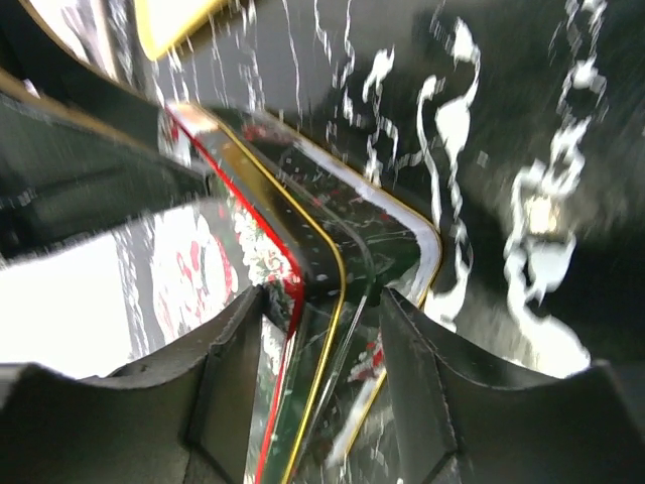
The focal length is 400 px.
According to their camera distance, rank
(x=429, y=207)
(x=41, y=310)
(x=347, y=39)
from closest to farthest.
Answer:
(x=429, y=207) → (x=347, y=39) → (x=41, y=310)

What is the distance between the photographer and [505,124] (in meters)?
0.137

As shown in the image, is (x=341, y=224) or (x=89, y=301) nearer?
(x=341, y=224)

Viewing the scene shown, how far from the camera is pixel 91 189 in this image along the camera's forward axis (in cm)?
15.6

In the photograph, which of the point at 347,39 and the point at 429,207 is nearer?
the point at 429,207

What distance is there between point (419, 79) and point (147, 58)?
14.59 inches

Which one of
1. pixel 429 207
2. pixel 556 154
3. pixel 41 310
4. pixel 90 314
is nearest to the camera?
pixel 556 154

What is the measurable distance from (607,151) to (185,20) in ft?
1.009

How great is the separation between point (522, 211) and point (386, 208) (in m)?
0.052

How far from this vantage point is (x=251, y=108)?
26.7 cm

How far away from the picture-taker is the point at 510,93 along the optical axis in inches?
5.28

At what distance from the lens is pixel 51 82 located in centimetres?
21.2

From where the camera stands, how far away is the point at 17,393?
0.113 feet

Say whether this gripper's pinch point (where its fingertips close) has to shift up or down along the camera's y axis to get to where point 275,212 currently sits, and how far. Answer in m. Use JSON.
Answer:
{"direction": "up", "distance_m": 0.032}

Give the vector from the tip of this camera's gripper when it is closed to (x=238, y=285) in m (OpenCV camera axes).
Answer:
(-0.035, -0.003, 0.013)

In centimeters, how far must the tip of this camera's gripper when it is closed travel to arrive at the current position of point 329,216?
3.1

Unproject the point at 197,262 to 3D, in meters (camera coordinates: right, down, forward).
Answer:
(-0.066, 0.008, 0.200)

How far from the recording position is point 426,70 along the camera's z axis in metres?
0.158

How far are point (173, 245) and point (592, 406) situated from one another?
0.736 feet

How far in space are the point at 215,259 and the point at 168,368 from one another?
10.8 cm

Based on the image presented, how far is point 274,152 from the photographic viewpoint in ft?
0.622

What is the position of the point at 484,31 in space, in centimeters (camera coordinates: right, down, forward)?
(5.6, -7.6, 13.8)

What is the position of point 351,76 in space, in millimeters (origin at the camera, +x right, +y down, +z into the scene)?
(12, -83, 192)

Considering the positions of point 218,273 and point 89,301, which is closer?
point 218,273

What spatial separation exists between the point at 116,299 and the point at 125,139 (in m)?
0.676

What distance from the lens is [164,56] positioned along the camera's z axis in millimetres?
379

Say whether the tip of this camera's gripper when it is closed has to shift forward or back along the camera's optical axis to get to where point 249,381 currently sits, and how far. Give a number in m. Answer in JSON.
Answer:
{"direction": "back", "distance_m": 0.033}
